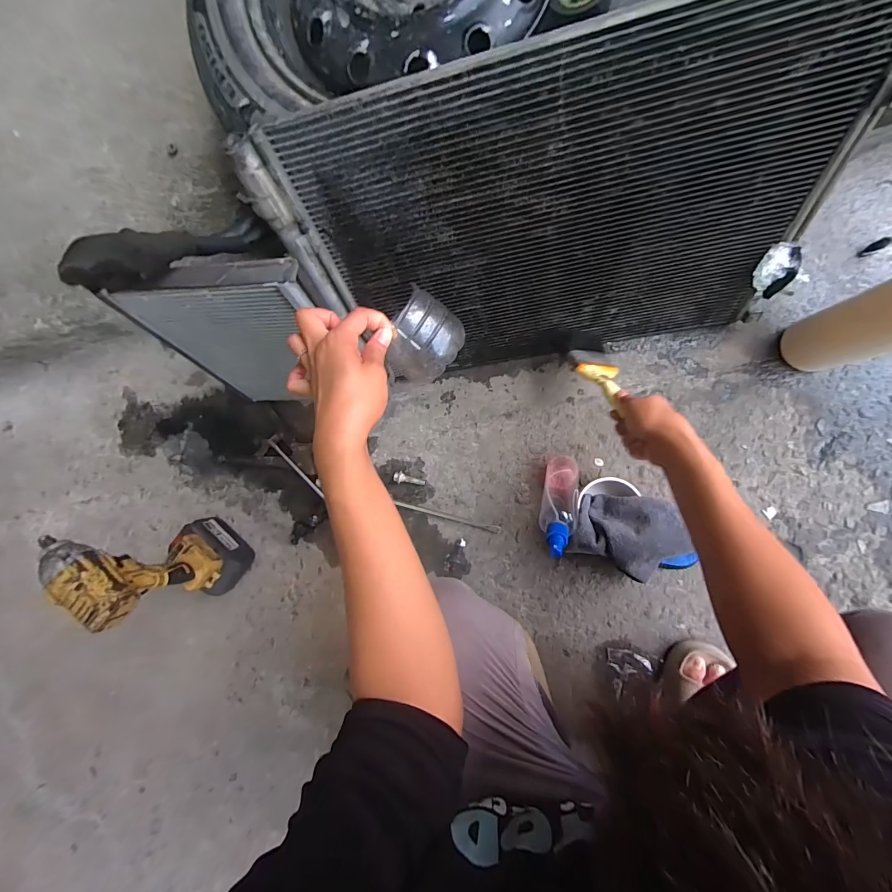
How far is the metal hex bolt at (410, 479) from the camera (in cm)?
65.0
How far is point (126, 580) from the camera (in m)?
0.535
